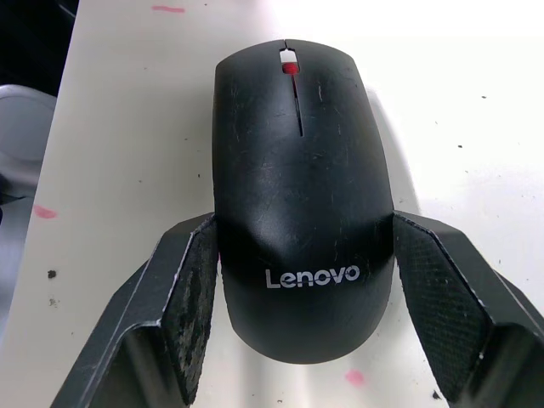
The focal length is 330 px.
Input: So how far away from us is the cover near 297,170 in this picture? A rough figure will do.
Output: approximately 4 inches
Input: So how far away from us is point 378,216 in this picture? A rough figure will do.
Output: approximately 4 inches
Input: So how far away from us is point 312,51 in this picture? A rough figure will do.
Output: approximately 4 inches
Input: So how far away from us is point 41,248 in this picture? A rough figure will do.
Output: approximately 5 inches
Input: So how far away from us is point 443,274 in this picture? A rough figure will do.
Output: approximately 3 inches
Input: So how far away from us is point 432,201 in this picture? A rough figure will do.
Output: approximately 5 inches
